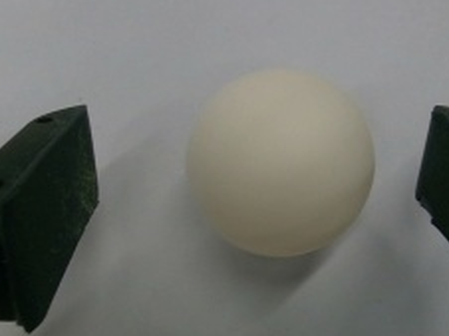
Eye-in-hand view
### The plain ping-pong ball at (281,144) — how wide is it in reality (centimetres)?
About 3.6 centimetres

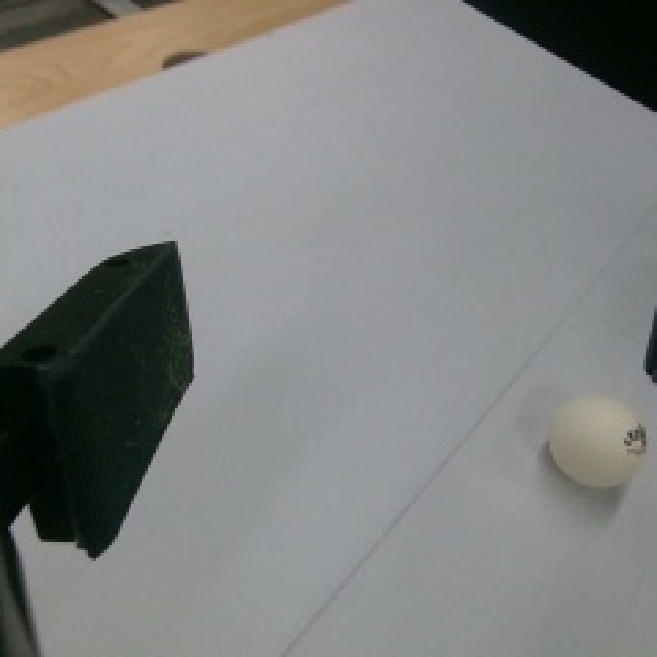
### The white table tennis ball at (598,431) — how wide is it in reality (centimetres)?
About 3.7 centimetres

